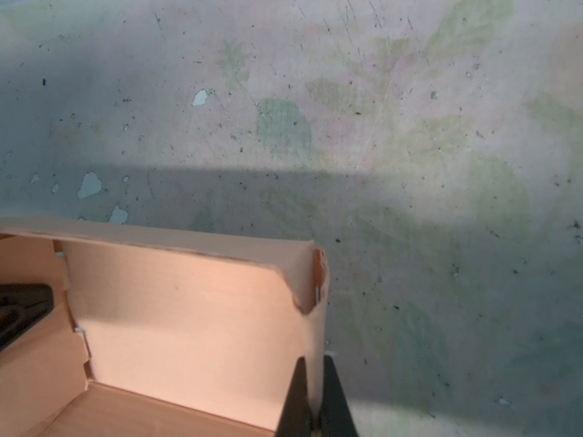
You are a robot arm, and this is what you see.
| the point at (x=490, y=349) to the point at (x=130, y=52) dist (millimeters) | 291 |
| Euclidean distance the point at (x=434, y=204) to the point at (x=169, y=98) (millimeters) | 185 |
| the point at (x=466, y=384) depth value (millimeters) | 108 |
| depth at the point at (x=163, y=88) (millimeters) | 187 |
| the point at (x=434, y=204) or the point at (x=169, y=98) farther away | point at (x=169, y=98) |
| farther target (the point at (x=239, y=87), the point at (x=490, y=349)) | point at (x=239, y=87) |
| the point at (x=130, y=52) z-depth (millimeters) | 200 |
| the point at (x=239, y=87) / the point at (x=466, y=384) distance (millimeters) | 204 |
